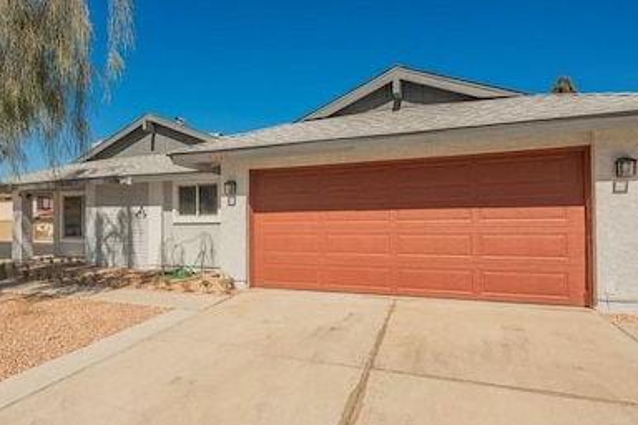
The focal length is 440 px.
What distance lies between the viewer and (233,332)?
557cm

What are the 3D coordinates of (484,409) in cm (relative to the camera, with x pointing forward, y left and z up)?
(369, -123, -153)

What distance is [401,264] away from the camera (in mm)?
7974

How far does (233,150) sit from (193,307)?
3033 millimetres

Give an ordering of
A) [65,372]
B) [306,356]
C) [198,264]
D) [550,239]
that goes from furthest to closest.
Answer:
[198,264]
[550,239]
[306,356]
[65,372]

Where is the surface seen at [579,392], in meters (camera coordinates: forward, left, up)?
(4.15, -2.11, -1.51)

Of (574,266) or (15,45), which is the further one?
(574,266)

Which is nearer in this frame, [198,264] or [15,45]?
[15,45]

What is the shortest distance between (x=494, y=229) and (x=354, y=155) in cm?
252

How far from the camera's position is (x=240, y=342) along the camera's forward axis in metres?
5.15

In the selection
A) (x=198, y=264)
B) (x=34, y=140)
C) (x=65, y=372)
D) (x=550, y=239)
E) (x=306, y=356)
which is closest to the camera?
(x=65, y=372)

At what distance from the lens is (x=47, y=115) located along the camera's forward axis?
6214mm

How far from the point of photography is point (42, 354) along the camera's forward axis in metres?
4.51

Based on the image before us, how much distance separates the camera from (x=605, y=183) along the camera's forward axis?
280 inches

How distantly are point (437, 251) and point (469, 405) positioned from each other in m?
4.25

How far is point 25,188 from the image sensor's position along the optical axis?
39.9ft

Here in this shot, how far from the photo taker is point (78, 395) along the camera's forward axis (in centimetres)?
349

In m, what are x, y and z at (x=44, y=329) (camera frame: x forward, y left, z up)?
(5.47, 3.78, -1.62)

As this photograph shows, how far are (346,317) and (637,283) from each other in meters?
4.02

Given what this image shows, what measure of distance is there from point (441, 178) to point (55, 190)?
11.1 metres

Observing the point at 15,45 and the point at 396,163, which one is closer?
the point at 15,45

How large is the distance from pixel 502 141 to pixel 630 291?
268cm

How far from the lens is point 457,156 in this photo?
7682 millimetres
